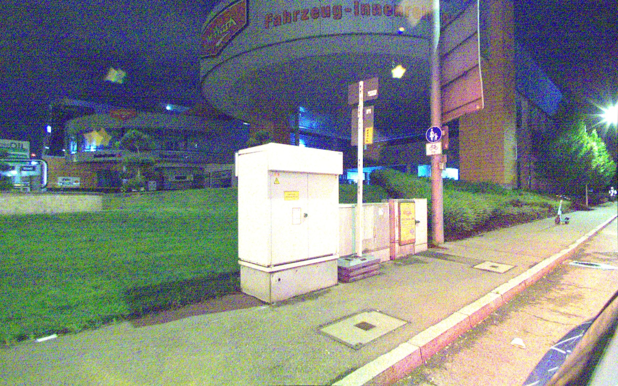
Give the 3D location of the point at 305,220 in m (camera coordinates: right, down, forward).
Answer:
(0.02, 0.40, 4.27)

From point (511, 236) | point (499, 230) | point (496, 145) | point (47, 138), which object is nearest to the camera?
point (511, 236)

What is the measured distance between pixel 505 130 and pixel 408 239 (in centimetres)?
2192

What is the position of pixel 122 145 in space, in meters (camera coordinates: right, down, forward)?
(-6.88, -1.60, 12.06)

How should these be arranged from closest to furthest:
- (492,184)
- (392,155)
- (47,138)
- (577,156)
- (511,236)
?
(511,236) < (492,184) < (577,156) < (392,155) < (47,138)

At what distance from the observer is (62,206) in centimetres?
673

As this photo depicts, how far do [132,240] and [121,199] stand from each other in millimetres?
6411

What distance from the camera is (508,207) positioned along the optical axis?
15460 mm

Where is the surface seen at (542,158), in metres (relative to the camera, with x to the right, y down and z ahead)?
(22.88, -2.86, 30.78)

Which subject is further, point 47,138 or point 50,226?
point 47,138

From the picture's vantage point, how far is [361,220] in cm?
577

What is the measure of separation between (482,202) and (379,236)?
7.30 meters

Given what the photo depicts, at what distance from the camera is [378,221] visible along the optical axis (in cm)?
606

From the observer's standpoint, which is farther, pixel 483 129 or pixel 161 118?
pixel 161 118

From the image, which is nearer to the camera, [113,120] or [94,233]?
[94,233]

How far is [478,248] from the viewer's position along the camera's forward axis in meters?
7.57

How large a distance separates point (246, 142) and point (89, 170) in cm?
5514

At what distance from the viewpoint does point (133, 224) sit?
20.6 feet

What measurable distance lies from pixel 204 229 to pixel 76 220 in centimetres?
230

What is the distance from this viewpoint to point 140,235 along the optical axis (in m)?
5.78

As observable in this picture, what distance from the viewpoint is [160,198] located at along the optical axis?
436 inches

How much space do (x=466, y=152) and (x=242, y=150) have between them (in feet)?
84.4

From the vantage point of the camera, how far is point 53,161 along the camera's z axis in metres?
52.5
